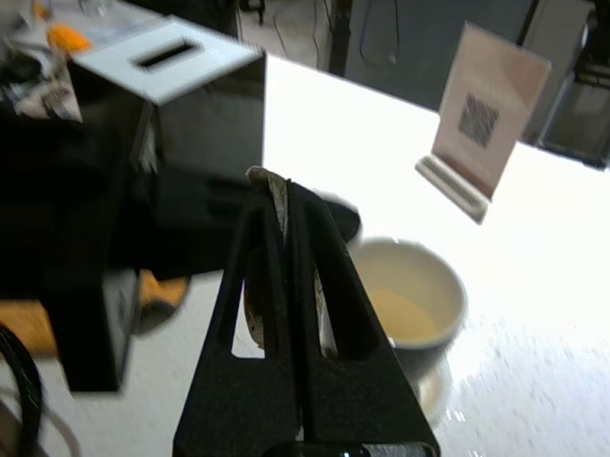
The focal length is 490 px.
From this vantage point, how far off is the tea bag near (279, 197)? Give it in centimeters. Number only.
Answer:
11.7
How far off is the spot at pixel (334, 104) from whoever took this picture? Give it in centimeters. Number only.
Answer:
69.0
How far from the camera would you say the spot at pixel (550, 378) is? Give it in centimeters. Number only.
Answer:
40.1
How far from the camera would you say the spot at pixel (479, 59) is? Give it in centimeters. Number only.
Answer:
49.9
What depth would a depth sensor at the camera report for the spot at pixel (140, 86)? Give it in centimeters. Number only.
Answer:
40.7
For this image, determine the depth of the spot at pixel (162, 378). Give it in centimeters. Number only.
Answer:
37.3
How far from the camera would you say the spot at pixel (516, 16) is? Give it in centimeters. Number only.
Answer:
163.2
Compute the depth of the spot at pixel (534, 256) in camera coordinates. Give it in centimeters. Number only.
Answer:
49.6
